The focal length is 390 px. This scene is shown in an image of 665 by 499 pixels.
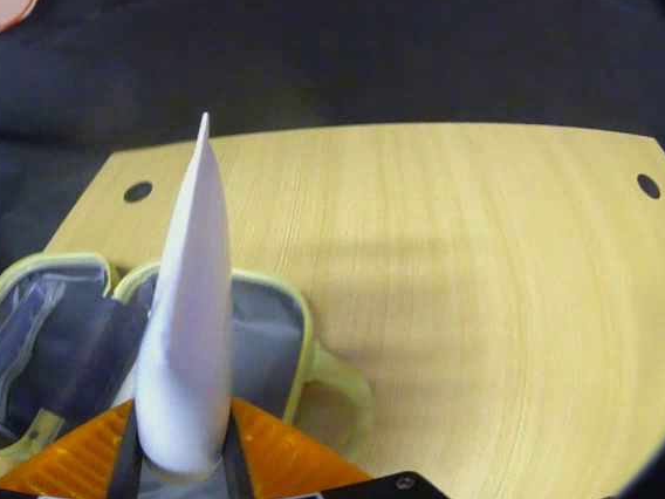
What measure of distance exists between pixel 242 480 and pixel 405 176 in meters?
0.488

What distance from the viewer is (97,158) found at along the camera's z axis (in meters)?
0.557

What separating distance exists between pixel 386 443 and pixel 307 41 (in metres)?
0.539

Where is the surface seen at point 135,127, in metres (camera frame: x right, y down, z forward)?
(-0.307, -0.233, 0.520)

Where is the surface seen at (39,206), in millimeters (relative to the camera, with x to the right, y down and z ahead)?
(-599, -104, 599)

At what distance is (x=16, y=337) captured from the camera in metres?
0.338

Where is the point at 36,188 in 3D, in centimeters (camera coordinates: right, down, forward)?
(-57.1, -14.4, 56.1)

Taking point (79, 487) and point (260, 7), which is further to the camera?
point (260, 7)

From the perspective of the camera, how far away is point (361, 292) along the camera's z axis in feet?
1.350

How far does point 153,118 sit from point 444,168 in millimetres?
457

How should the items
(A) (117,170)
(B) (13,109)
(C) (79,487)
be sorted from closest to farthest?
(C) (79,487) → (B) (13,109) → (A) (117,170)

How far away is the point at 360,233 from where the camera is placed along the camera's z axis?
0.464 meters

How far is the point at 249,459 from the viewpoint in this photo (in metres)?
0.097

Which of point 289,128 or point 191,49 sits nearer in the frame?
point 191,49

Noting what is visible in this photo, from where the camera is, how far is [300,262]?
1.453 ft

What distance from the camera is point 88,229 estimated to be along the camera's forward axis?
524mm

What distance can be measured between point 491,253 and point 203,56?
18.68 inches

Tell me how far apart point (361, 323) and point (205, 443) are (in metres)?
0.292

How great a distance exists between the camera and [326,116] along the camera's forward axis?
0.581 meters

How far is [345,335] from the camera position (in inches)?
14.97

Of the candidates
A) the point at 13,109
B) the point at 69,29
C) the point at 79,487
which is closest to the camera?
the point at 79,487

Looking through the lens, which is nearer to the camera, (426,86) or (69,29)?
(69,29)

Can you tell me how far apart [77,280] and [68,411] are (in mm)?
218
